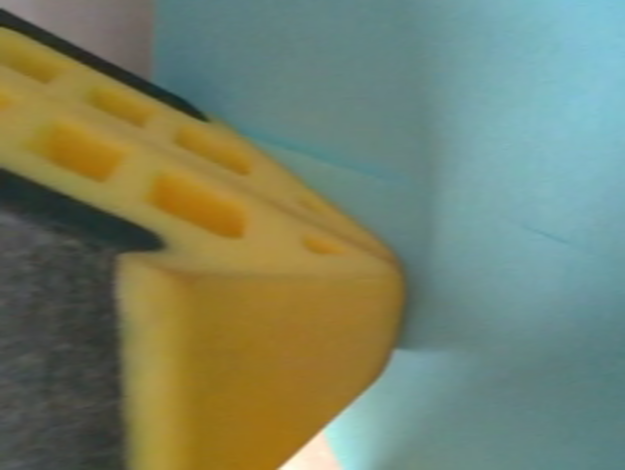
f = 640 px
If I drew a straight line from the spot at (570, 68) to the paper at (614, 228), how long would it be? 1.7 centimeters
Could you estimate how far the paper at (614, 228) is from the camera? 6.5 centimeters
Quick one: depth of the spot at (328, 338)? 6.9 centimeters
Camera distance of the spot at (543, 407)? 7.3 centimeters
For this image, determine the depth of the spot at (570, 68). 6.5 centimeters
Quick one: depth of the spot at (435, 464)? 8.4 centimeters
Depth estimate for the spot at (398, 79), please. 7.8 centimeters
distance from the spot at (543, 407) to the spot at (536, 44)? 4.1 centimeters
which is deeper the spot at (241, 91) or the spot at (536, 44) the spot at (241, 91)
